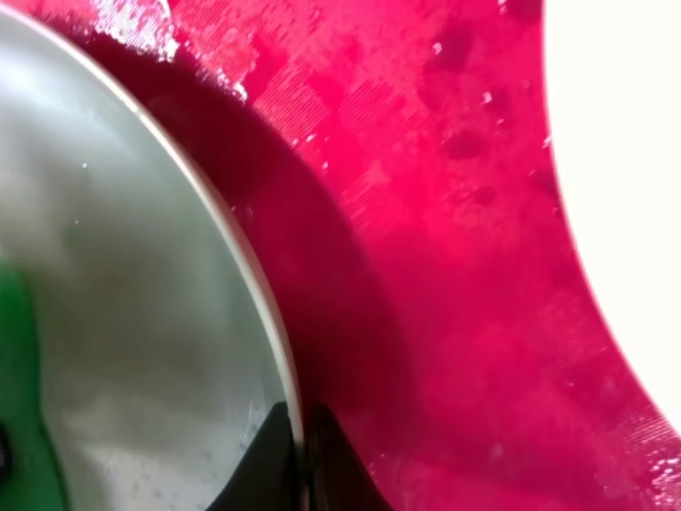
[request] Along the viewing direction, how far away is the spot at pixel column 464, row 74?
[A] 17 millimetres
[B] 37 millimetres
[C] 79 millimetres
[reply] C
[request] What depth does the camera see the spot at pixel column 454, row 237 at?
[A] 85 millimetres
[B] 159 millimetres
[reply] A
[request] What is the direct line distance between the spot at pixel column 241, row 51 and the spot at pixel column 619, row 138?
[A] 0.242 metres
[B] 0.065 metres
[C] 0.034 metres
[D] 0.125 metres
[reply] B
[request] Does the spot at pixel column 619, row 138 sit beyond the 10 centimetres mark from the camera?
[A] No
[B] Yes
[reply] A
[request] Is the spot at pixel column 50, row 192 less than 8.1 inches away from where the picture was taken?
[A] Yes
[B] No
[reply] A
